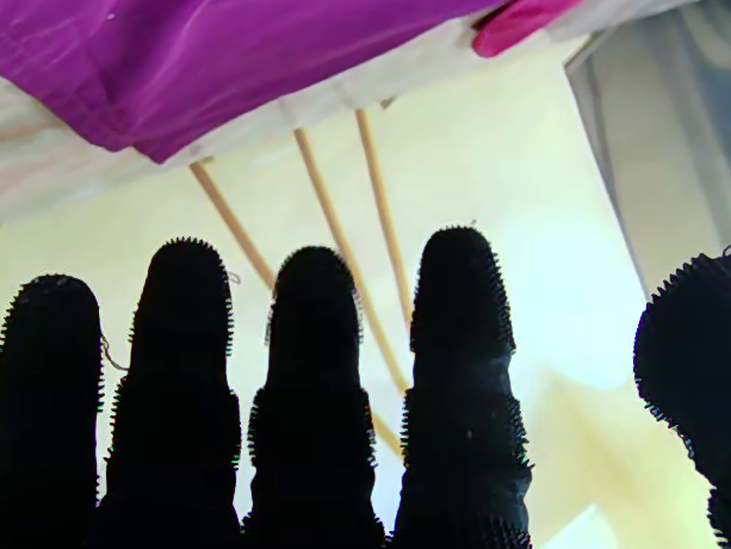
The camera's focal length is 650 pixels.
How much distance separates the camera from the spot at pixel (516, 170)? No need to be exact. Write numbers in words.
Twenty-six inches.
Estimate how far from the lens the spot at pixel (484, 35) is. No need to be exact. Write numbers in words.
Eighteen inches.
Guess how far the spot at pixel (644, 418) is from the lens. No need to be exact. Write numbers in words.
Twenty-seven inches.
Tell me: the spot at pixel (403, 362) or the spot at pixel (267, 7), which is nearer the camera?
The spot at pixel (267, 7).
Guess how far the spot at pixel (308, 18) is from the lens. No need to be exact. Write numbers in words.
Twelve inches.
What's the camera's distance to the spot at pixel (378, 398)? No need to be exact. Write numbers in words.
Twenty-three inches.
